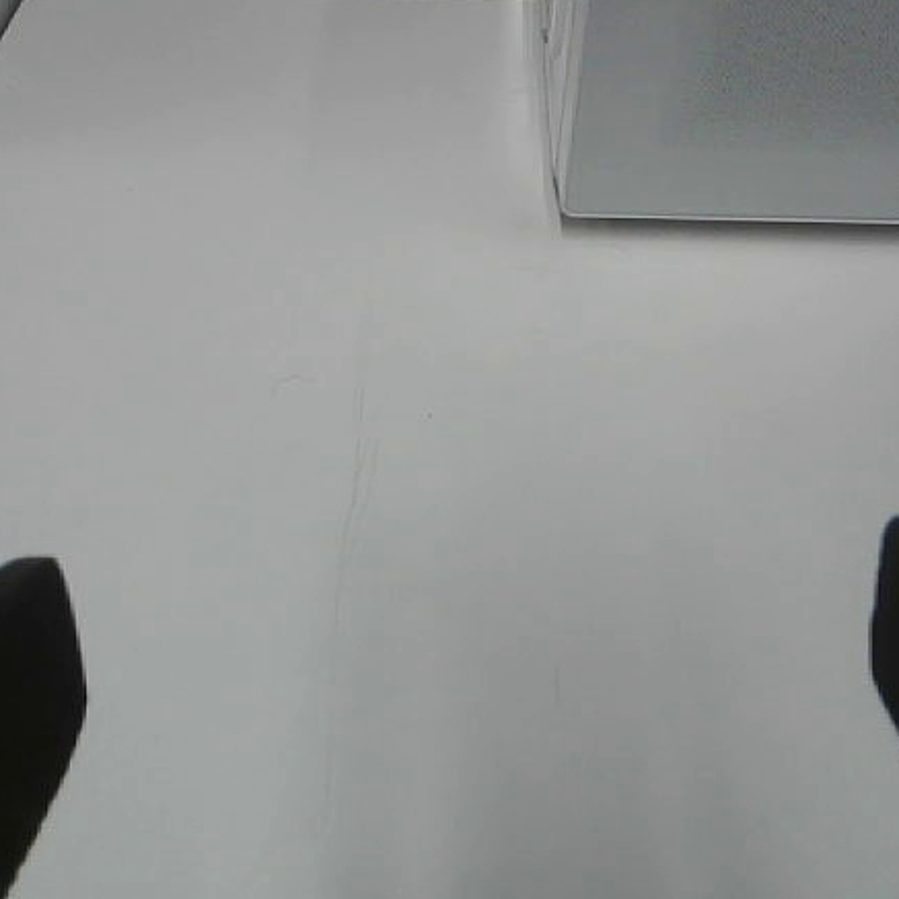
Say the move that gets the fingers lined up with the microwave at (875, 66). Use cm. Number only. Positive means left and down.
-18.4, -3.2
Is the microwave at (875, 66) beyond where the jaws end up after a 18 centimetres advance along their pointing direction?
Yep.
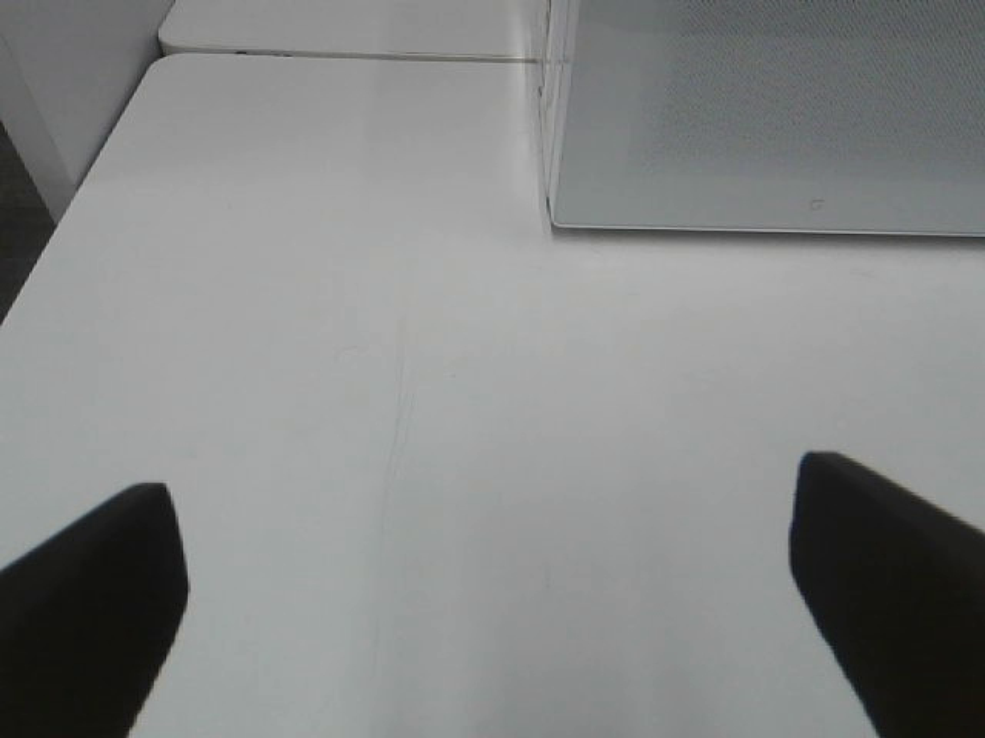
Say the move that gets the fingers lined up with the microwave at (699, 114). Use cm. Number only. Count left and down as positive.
-13.1, -3.4
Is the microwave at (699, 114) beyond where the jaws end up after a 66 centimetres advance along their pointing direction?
Nope.
